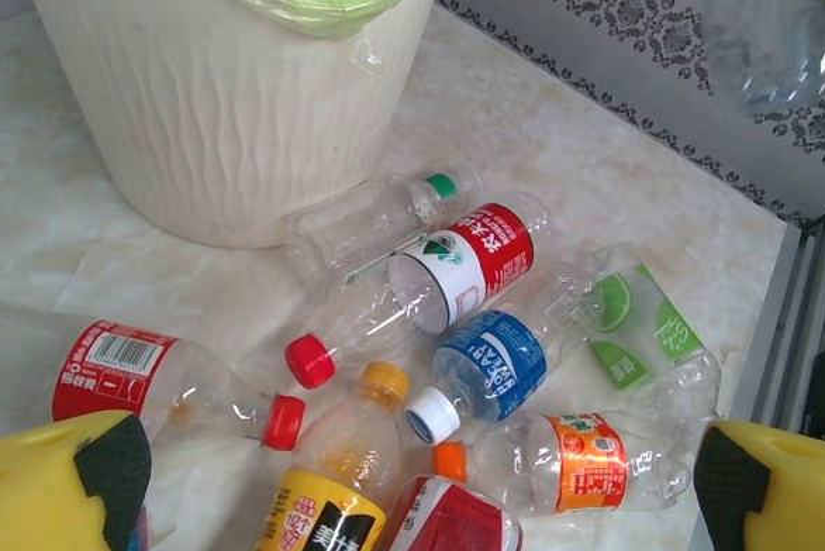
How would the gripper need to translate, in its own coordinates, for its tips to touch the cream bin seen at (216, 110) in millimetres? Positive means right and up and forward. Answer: [-108, 6, 220]
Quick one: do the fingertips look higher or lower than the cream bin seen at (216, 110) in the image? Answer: lower
